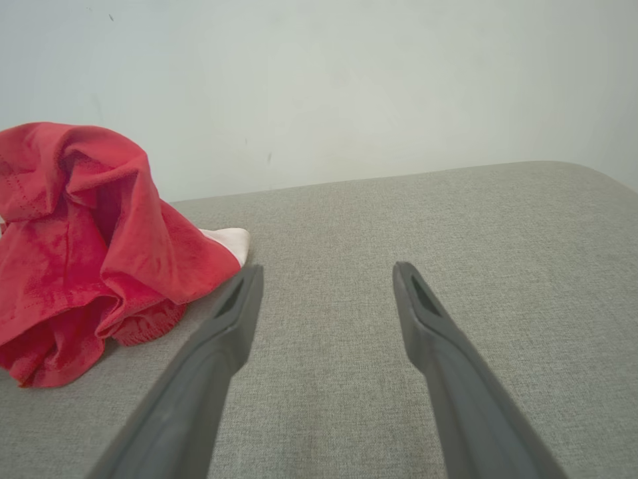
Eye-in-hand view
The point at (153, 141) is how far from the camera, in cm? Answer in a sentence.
The distance from the camera to the point at (153, 141) is 61.5 cm.

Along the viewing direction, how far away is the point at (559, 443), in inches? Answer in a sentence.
Looking through the camera, the point at (559, 443) is about 5.6 in away.

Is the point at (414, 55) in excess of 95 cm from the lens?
No

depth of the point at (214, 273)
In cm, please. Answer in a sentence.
The z-distance from the camera to the point at (214, 273) is 23.9 cm.

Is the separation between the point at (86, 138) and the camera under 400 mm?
Yes

